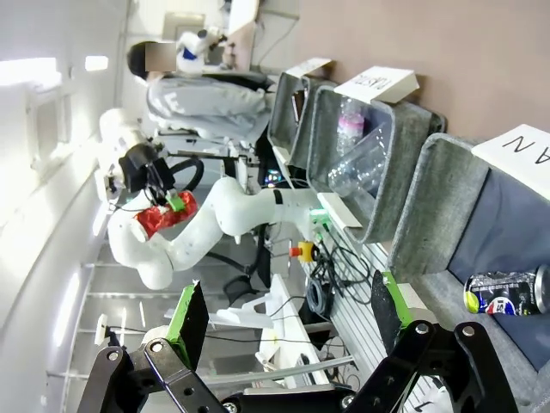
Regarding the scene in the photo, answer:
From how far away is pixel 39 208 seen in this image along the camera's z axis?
7.578ft

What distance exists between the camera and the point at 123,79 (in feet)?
14.54

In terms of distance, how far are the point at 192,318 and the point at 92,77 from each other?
450.2 centimetres

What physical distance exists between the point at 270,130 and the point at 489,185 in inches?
29.06

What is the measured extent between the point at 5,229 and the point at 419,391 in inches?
103.19

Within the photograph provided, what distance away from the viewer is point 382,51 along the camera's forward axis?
0.54 metres

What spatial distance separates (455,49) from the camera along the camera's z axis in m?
0.37

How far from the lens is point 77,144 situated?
10.539 ft

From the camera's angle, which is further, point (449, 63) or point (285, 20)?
point (285, 20)

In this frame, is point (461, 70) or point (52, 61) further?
point (52, 61)

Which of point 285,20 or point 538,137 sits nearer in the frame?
point 538,137

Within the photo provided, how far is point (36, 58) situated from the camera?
6.341ft

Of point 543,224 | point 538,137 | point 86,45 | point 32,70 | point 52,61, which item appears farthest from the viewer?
point 86,45

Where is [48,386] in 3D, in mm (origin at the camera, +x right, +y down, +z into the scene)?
(-2070, 1586, 1979)

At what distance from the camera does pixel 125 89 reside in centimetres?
451.8

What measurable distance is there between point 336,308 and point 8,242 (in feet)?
7.68

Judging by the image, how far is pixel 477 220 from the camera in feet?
1.16

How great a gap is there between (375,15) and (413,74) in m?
0.23

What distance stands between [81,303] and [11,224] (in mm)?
1565

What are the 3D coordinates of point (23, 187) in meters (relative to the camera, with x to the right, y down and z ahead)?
(-2.111, -0.218, 2.009)

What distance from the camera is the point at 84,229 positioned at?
3.56m

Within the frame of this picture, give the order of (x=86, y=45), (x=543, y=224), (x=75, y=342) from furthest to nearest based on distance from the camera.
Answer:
(x=86, y=45), (x=75, y=342), (x=543, y=224)

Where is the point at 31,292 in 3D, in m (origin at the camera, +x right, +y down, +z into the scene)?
(-2.112, 0.692, 2.053)
